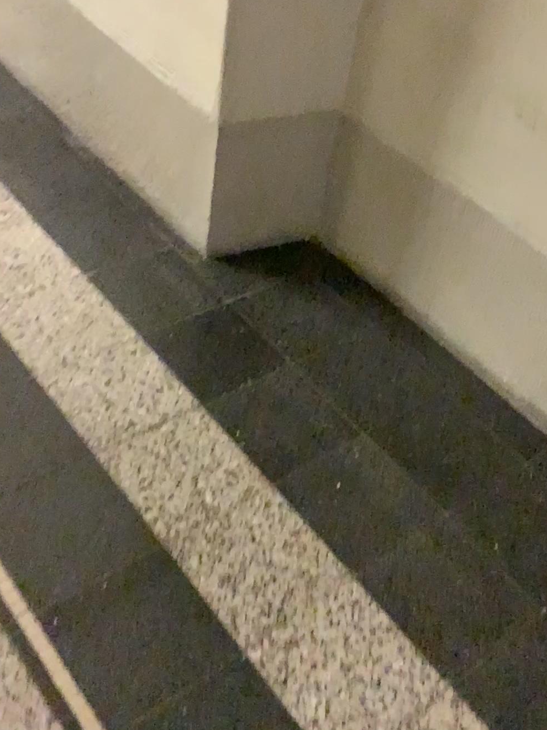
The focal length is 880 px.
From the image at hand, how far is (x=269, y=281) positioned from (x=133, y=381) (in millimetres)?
393

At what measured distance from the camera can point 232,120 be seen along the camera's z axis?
1611 millimetres

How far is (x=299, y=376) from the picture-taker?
1593 millimetres

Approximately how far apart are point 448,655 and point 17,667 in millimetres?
578

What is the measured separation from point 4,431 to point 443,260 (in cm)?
83

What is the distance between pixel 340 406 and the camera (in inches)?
61.1

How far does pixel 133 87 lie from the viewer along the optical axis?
71.7 inches

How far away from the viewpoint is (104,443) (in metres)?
1.43

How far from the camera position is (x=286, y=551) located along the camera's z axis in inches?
52.3

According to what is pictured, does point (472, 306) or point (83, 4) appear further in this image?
point (83, 4)

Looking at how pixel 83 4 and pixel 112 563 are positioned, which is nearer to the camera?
pixel 112 563

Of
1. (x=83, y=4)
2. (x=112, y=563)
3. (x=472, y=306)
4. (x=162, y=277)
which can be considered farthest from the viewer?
(x=83, y=4)

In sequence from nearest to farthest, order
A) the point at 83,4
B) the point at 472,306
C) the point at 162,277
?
1. the point at 472,306
2. the point at 162,277
3. the point at 83,4

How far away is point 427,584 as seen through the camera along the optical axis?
1.31 meters

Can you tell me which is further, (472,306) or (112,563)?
(472,306)

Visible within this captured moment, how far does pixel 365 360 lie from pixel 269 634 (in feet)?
1.93

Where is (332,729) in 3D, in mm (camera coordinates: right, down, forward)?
(76, 466, 1140)

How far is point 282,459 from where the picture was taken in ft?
4.77

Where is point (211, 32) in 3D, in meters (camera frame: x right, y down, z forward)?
(-0.11, -0.57, 1.50)

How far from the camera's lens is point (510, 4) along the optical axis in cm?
132

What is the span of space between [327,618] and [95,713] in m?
0.34

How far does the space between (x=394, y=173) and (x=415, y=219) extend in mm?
95

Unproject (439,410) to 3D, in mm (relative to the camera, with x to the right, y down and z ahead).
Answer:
(299, 81, 1572)
